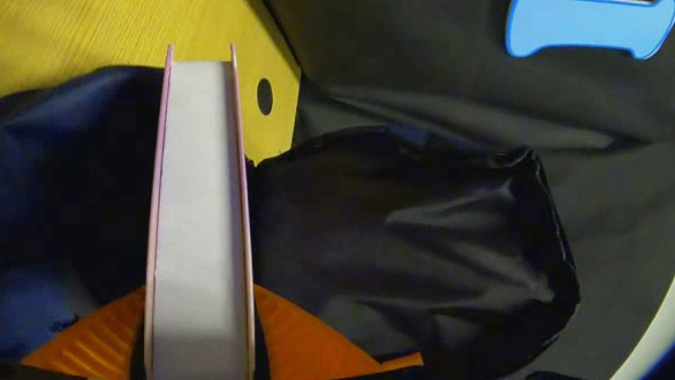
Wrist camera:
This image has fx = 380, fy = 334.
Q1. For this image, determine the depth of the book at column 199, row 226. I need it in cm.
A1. Estimated at 10.9 cm.

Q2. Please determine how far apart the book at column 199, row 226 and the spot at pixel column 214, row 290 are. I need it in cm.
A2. About 2.4 cm.

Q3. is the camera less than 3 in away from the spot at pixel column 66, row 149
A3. no

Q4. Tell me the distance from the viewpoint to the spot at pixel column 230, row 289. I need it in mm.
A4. It's 104 mm away.

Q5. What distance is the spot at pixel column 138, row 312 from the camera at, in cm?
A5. That's 9.9 cm.

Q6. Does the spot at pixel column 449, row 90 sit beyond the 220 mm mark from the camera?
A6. yes

